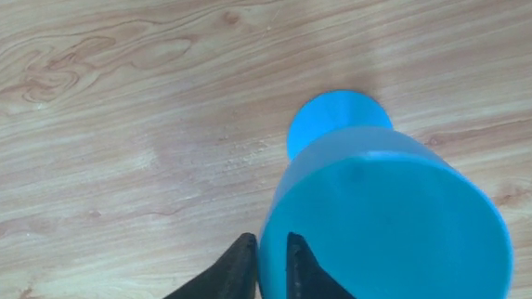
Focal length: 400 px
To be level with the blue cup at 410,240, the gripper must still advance 0.7 centimetres.
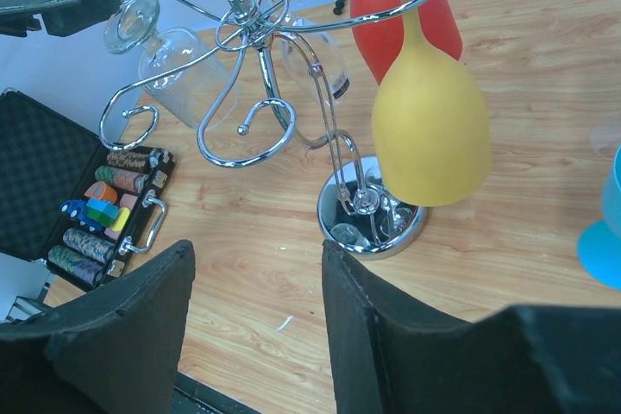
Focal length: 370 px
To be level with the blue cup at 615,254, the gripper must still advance 10.9 centimetres.
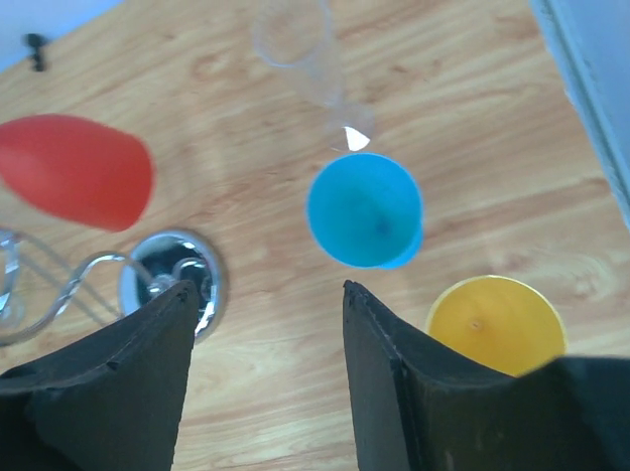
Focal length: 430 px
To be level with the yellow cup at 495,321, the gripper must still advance 5.9 centimetres.
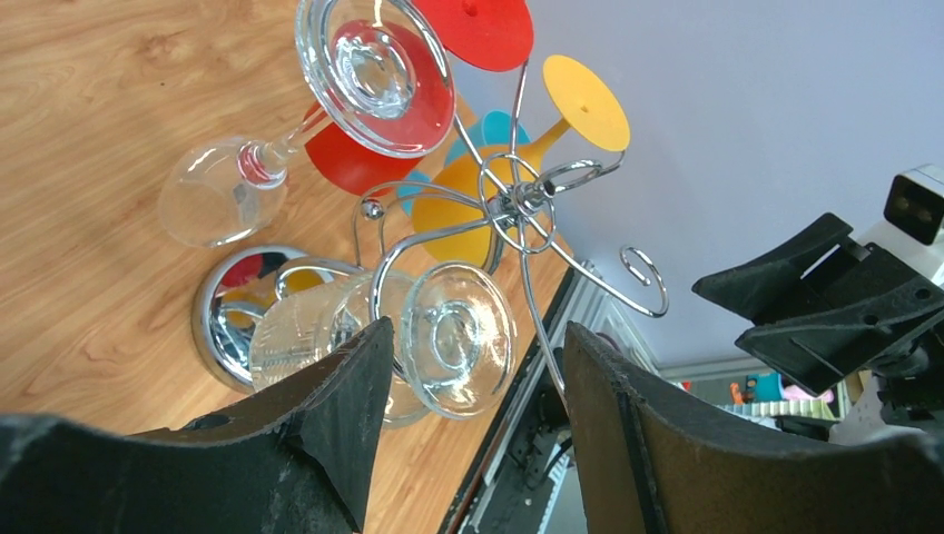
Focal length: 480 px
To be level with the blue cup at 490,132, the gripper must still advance 36.5 centimetres.
